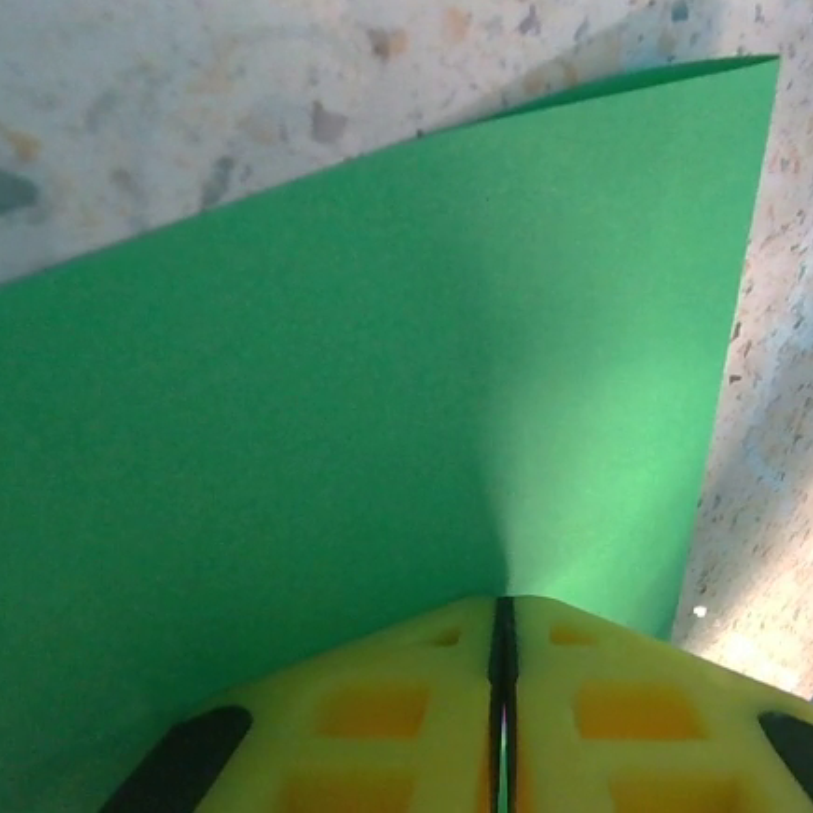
TCP line-up move for the green paper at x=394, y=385 = Left by 1.0 centimeters, up by 4.2 centimeters.
